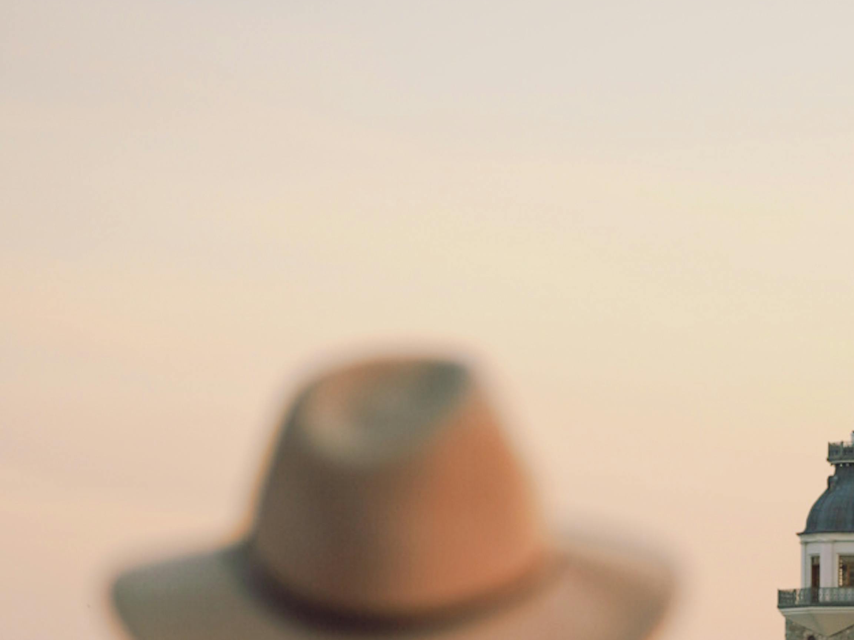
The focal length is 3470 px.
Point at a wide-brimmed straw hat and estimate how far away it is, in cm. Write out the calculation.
Position in the image: (394, 585)
Edge pixels: (119, 612), (661, 563)
Span in pixels = sqrt((661 - 119)^2 + (612 - 563)^2) = 544 px
Real span ≈ 33.7 cm
Depth = focal length * real span / span in pixels = 3470 * 33.7 / 544 = 215.0 cm
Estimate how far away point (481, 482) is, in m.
2.140
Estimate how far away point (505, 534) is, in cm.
215.4
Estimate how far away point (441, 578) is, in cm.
214.0
